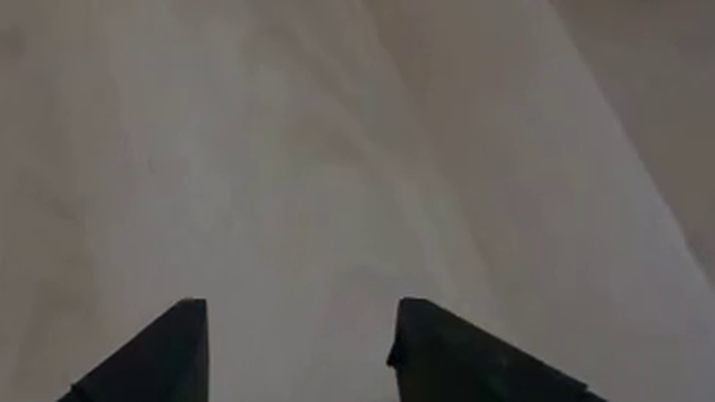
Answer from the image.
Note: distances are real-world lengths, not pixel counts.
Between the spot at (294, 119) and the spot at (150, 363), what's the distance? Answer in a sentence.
The segment joining the spot at (294, 119) and the spot at (150, 363) has a length of 11.0cm.
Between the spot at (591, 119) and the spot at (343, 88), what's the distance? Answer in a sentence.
The segment joining the spot at (591, 119) and the spot at (343, 88) has a length of 5.9cm.
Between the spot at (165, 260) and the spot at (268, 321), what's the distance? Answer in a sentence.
The segment joining the spot at (165, 260) and the spot at (268, 321) has a length of 2.9cm.
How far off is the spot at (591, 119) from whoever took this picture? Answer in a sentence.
In this image, the depth of the spot at (591, 119) is roughly 18.1cm.
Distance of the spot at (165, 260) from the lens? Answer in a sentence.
The spot at (165, 260) is at a depth of 16.5cm.
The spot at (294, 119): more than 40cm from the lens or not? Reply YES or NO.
NO
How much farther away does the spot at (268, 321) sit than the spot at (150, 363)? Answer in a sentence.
From the camera, the spot at (268, 321) is more distant than the spot at (150, 363) by 8.4cm.
